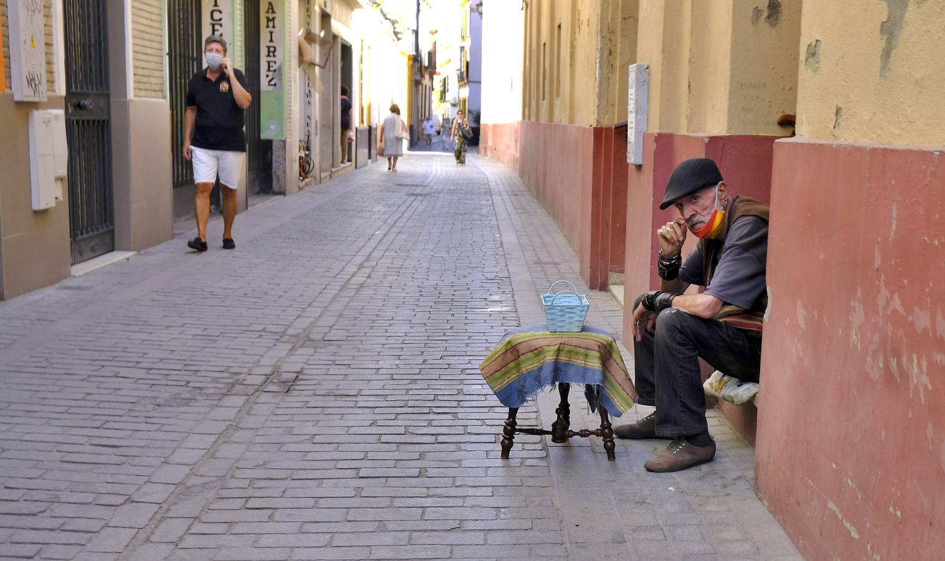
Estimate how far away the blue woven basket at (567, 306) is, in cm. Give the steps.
Endpoints: (564, 280), (564, 332)
Real size ≈ 22.5 cm
Apparent size = 332 − 280 = 52 px
Focal length ≈ 1100 px
Distance = focal length × real size / apparent size = 1100 × 22.5 / 52 = 476.0 cm
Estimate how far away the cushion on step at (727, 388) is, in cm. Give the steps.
Endpoints: (704, 381), (756, 397)
Real size ≈ 23.6 cm
Apparent size = √((756 − 704)² + (397 − 381)²) = 54 px
Distance = focal length × real size / apparent size = 1100 × 23.6 / 54 = 480.7 cm
